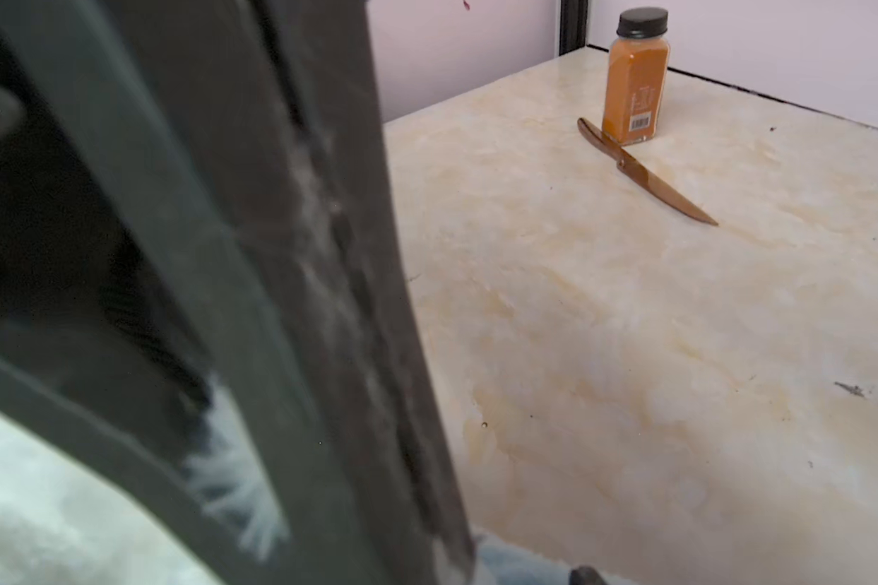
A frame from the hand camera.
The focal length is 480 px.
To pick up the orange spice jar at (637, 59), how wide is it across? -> 5.1 cm
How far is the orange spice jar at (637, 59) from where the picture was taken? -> 43.4 cm
